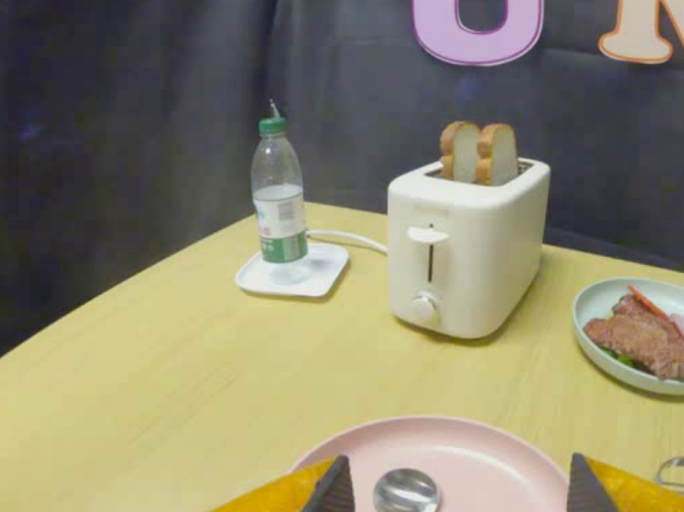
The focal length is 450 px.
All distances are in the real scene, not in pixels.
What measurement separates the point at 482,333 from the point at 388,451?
178 mm

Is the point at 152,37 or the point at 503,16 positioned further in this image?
the point at 152,37

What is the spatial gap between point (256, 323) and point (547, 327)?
0.333m

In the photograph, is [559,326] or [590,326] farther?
[559,326]

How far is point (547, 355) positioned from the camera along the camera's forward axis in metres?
0.395

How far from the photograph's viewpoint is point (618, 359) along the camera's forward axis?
33.3 cm

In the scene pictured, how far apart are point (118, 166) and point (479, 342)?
0.790 metres

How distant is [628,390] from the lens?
32.6 centimetres

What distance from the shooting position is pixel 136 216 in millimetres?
883

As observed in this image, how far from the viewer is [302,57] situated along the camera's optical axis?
880 mm

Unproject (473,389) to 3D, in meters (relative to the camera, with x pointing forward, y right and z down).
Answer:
(0.370, 0.114, 0.138)

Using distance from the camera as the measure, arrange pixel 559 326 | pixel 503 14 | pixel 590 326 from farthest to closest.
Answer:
pixel 503 14 → pixel 559 326 → pixel 590 326

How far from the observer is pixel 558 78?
0.590 meters

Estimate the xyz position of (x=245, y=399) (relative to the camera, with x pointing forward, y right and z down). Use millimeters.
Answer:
(399, -99, 151)

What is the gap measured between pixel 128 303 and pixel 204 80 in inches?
21.83

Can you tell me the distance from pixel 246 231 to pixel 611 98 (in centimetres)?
65.9

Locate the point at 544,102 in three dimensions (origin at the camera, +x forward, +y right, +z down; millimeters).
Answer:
(622, 304, -292)

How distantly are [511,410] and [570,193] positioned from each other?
0.479 meters

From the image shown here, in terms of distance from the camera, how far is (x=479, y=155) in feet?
1.486

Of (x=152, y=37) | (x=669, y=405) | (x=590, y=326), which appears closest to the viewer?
(x=669, y=405)

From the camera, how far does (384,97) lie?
0.805 m

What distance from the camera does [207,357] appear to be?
18.37 inches

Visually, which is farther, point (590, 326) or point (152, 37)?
point (152, 37)
